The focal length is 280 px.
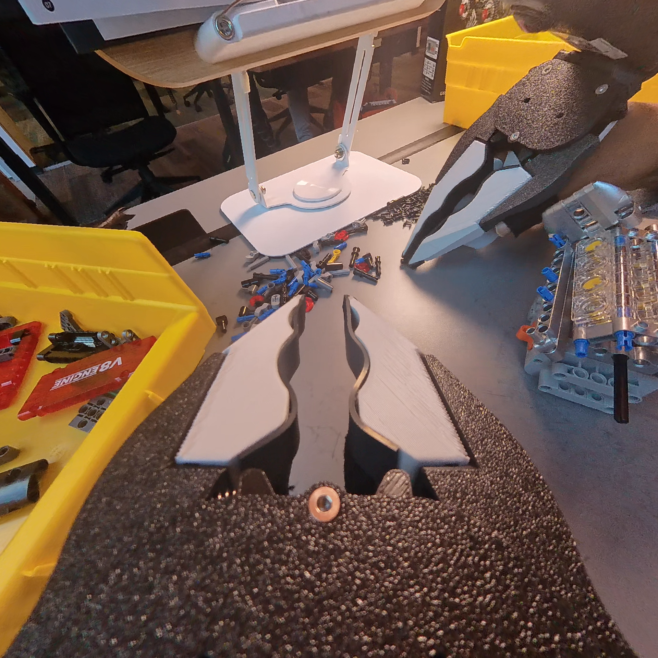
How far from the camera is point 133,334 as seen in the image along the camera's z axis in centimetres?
21.8

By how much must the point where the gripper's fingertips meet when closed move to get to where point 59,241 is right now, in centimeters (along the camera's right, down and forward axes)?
(-16.5, -3.9, 1.7)

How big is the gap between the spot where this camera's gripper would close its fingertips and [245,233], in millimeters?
213

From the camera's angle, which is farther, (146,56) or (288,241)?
(288,241)

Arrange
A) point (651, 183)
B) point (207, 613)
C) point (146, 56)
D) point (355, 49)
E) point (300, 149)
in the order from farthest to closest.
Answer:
point (355, 49) → point (300, 149) → point (651, 183) → point (146, 56) → point (207, 613)

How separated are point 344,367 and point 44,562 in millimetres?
171

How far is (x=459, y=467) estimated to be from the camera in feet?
0.206

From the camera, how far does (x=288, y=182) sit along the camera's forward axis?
1.241ft

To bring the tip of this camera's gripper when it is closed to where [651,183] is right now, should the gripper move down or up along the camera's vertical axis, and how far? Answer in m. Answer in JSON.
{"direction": "up", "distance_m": 0.093}

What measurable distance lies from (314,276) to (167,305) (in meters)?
0.125

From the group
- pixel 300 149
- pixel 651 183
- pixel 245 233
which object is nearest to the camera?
pixel 651 183

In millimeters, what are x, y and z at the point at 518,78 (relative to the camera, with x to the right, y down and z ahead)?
(234, -308, 340)

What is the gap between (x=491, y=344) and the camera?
0.663ft

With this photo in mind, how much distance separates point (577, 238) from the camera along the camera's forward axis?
18.0 centimetres

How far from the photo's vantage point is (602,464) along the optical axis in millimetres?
150

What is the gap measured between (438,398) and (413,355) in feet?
0.063

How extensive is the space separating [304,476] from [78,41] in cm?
27.0

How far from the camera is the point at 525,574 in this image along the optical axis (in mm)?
44

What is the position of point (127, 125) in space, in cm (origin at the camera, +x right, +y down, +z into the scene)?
(-135.2, -136.3, 185.0)

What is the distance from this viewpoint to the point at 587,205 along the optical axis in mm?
164

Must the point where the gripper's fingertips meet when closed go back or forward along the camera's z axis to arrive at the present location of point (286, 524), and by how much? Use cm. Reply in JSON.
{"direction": "back", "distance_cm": 10.4}

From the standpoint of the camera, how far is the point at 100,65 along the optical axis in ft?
4.761

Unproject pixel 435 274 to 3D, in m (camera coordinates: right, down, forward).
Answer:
(0.097, -0.050, 0.252)

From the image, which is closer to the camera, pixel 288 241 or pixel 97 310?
pixel 97 310

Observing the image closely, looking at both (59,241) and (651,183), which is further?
(651,183)

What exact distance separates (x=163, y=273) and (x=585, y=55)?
0.291 meters

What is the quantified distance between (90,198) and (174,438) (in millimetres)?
2881
